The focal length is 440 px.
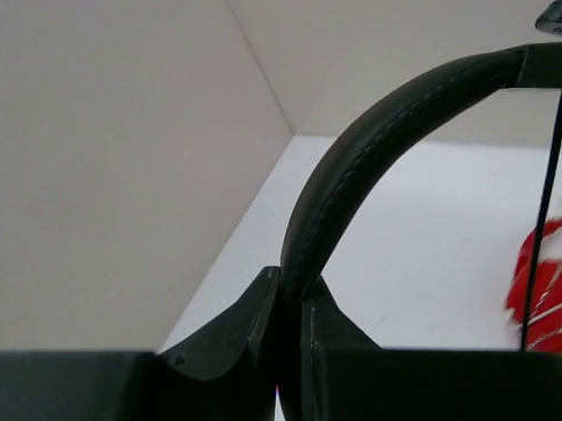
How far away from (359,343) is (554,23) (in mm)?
104

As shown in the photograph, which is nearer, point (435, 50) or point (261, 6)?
point (435, 50)

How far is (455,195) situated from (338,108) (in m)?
0.255

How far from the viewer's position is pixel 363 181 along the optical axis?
0.105 metres

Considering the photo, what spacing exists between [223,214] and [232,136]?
12.9 centimetres

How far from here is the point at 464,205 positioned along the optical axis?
60.3 cm

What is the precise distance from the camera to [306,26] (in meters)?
0.651

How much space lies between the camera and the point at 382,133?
0.102 m

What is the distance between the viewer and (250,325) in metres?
0.092

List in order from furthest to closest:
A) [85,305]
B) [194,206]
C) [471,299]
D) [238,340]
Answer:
[194,206], [85,305], [471,299], [238,340]

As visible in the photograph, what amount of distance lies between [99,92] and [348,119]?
1.314ft

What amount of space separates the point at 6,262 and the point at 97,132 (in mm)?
180

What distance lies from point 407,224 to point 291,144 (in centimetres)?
31.0

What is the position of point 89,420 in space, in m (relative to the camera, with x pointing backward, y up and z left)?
(-0.032, -0.015, 0.014)

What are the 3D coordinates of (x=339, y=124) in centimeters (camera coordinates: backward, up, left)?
(-79.0, 15.3, -10.5)

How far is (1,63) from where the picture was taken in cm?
46.6

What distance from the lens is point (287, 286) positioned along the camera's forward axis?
0.116 m

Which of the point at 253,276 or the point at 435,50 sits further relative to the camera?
the point at 253,276

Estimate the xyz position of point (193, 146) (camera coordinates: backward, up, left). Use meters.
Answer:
(-0.677, 0.095, 0.131)

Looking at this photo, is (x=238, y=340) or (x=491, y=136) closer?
(x=238, y=340)

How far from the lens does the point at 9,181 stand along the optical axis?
48.2 cm

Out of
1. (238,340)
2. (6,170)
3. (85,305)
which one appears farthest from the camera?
(85,305)

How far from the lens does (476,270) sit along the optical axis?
1.753ft
